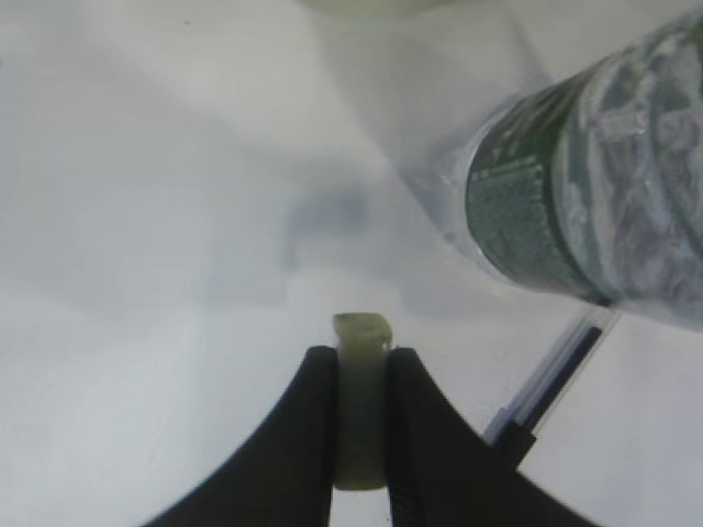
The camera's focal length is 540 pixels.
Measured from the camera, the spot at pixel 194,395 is 18.3 centimetres away.
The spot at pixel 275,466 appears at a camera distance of 7.5 centimetres.
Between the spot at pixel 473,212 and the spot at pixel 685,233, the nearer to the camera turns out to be the spot at pixel 685,233.
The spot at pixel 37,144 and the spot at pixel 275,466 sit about 14.8 centimetres from each other.
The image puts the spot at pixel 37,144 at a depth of 17.4 centimetres.
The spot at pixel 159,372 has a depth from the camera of 18.1 centimetres.
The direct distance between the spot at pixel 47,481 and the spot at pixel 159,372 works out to 5.1 centimetres.
